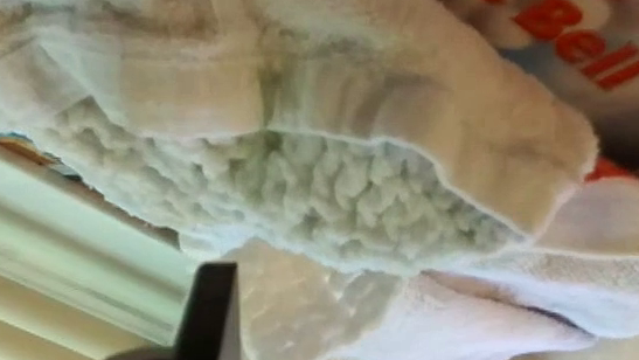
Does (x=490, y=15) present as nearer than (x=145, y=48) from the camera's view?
No

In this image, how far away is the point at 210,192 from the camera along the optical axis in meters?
0.219

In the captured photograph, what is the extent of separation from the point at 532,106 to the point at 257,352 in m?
0.107

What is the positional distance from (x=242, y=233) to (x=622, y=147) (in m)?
0.116

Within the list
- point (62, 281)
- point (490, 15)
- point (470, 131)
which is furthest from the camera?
point (62, 281)

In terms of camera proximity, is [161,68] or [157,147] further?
[157,147]

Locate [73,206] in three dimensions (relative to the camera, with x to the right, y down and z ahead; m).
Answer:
(-0.103, 0.011, 0.358)

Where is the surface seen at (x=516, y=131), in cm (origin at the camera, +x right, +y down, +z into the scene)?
(4.5, -1.1, 19.5)

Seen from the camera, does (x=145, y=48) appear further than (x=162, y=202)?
No

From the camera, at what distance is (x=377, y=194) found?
19.1cm

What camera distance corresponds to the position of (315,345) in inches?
9.75

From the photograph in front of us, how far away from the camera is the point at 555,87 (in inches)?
9.46

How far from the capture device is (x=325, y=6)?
0.613ft

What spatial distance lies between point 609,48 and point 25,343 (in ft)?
0.898

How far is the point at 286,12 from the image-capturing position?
0.189 m

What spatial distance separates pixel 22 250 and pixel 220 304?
0.270 meters

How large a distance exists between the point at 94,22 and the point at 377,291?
10.6cm

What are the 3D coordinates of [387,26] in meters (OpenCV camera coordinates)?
(0.015, -0.034, 0.188)

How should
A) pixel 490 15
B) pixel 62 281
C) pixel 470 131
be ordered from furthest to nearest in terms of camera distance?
pixel 62 281
pixel 490 15
pixel 470 131

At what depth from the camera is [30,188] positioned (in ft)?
1.155

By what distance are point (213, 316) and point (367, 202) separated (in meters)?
0.067

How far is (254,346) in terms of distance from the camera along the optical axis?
250 millimetres

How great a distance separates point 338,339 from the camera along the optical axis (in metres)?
0.248
